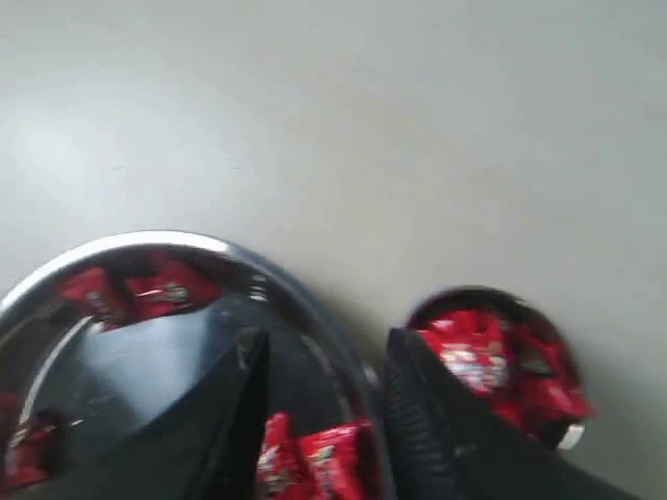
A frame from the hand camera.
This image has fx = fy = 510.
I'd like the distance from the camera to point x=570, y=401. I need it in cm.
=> 17.5 cm
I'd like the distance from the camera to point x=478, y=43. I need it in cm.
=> 29.2 cm
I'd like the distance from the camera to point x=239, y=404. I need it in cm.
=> 8.4 cm
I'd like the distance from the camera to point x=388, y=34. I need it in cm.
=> 30.2 cm
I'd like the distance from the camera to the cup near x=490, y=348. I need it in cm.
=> 18.4 cm
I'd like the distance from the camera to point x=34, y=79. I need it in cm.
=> 33.4 cm
